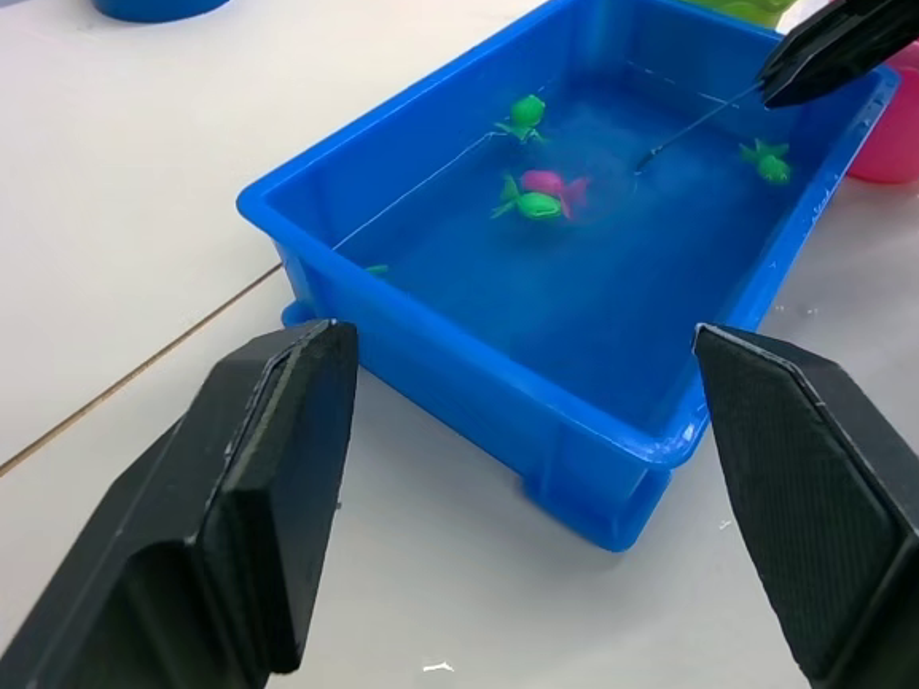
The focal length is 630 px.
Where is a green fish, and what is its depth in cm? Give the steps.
Position in the image: (532, 204)
Edge pixels: (501, 196), (557, 198)
Size in the image = √((557 - 501)² + (198 - 196)²) = 56 px
Physical size ≈ 2.8 cm
Depth = focal length × physical size / size in the image = 630 × 2.8 / 56 = 31.5 cm
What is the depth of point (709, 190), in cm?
33.4
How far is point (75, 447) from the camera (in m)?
0.228
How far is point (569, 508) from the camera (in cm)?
21.3
